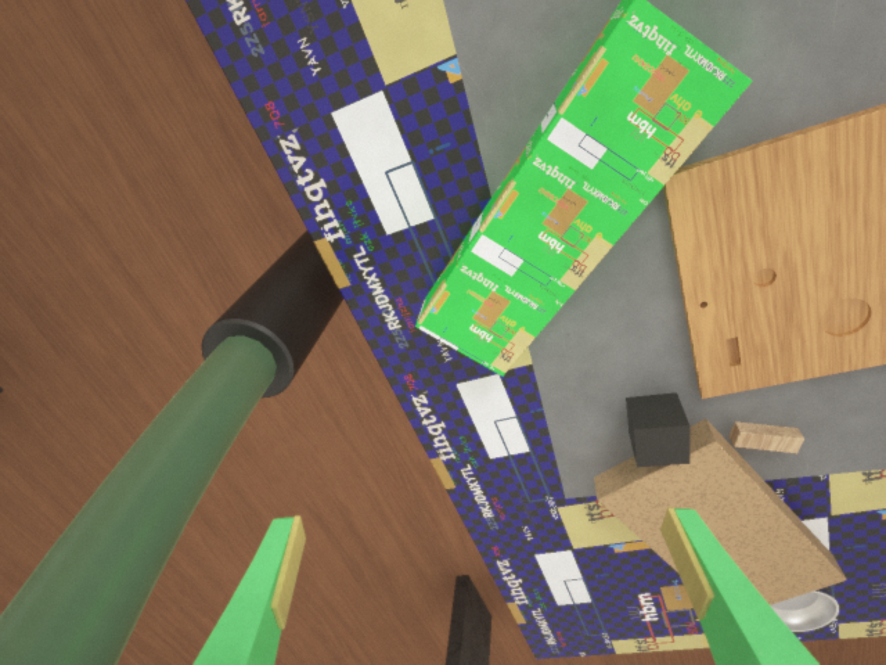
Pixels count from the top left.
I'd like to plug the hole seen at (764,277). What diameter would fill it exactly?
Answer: Approx. 15mm
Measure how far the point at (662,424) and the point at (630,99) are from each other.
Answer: Approx. 261mm
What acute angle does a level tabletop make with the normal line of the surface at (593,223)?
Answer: Approx. 90°
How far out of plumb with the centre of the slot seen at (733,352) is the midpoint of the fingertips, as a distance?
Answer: Approx. 227mm
